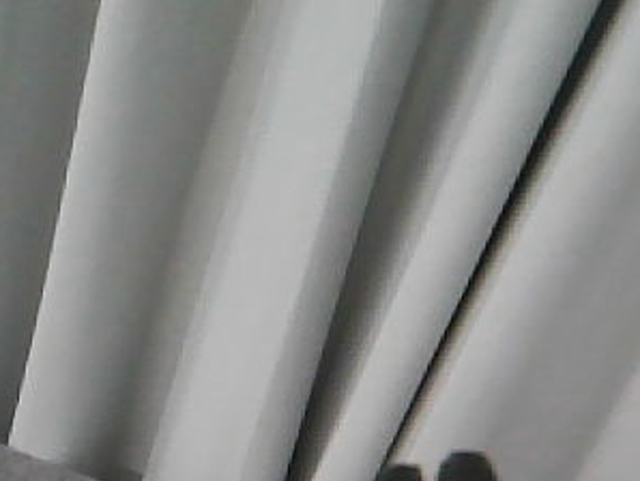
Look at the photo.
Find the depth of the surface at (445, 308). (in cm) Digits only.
61.1

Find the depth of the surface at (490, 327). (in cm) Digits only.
60.6

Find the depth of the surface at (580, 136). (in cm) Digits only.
55.5

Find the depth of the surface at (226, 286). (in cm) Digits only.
65.0

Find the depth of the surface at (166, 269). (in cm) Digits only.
68.3

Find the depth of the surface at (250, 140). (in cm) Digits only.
62.1

